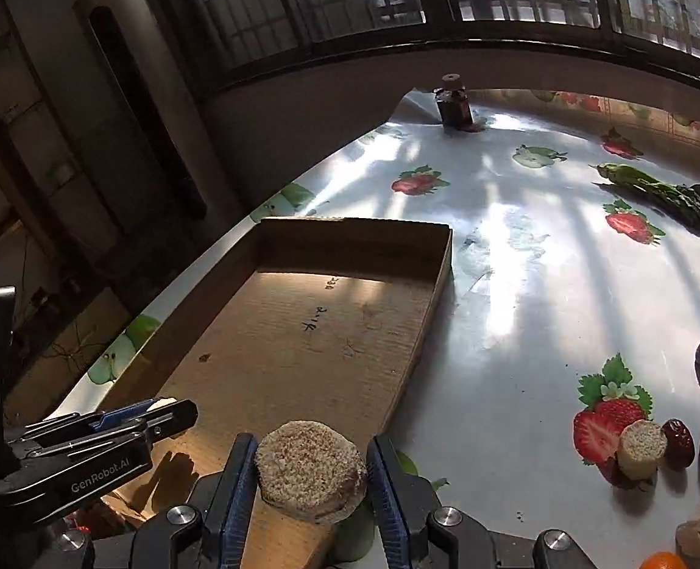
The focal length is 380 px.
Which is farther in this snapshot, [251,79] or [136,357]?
[251,79]

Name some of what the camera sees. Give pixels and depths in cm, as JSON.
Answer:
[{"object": "bigger round tan cake", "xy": [311, 479], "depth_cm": 9.8}, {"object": "small dark jar", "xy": [456, 106], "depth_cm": 59.3}]

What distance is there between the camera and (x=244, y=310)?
0.335 m

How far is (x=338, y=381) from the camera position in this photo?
9.77 inches

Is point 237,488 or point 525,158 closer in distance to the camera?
point 237,488

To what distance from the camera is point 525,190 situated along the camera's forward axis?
15.87 inches

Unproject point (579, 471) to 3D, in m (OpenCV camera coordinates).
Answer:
(0.134, 0.097, 0.164)

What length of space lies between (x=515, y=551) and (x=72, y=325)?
1791mm

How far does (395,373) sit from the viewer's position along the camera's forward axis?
9.65 inches

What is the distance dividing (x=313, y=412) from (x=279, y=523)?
7.6cm

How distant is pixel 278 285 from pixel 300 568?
25.0 cm

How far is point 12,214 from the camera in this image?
129.2cm

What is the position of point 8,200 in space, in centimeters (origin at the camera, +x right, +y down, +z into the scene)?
(-163.7, -51.5, 124.1)

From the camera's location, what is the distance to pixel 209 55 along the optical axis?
1.746 meters

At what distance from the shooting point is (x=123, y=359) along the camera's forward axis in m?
0.309

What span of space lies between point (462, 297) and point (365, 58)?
133.7 centimetres

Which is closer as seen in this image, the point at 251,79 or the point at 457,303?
the point at 457,303

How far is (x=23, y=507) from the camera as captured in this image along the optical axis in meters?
0.084
